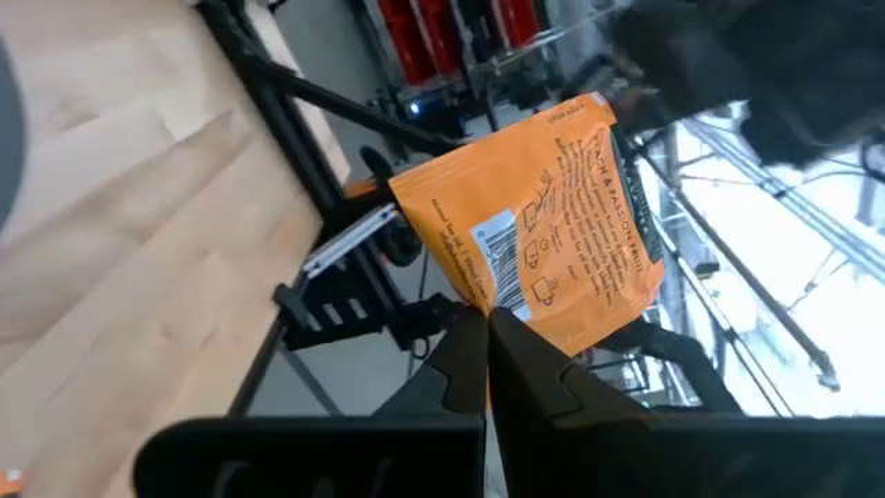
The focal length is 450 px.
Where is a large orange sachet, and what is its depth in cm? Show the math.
Pixel: (523, 213)
Edges: (495, 134), (588, 345)
Size in pixels = sqrt((588 - 495)**2 + (345 - 134)**2) = 231 px
Actual size ~ 6.2 cm
Depth = focal length * actual size / size in pixels = 450 * 6.2 / 231 = 12.1 cm
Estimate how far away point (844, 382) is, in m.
3.031
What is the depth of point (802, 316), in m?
3.333
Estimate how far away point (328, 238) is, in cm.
65.0
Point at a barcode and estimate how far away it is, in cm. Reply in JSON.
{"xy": [492, 234], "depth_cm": 10.8}
